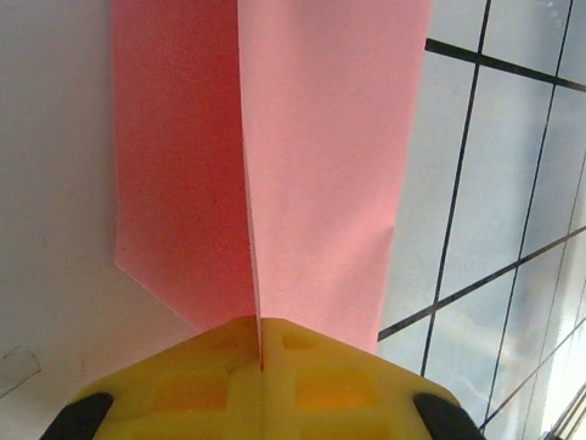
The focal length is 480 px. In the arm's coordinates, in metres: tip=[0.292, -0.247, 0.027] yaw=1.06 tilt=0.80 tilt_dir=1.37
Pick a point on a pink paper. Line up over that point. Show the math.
Pink paper: pixel (275, 116)
Where the gripper would land: (206, 312)
Error right in the image ~ 0.022 m
Error up in the image ~ 0.041 m
Image right, in the arm's axes = (cos(yaw), sin(yaw)) = (cos(1.06), sin(1.06)) = (0.489, 0.872)
Image up, in the arm's axes = (-sin(yaw), cos(yaw)) = (-0.872, 0.489)
Move = error right * image right + error up * image up = 0.022 * (0.489, 0.872) + 0.041 * (-0.872, 0.489) = (-0.025, 0.039) m
Target = tip + move = (0.292, -0.247) + (-0.025, 0.039) = (0.267, -0.208) m
Distance to move = sqrt((-0.025)**2 + 0.039**2) = 0.046 m
Lined up before moving (within 0.02 m)? 0.046 >= 0.02, so no
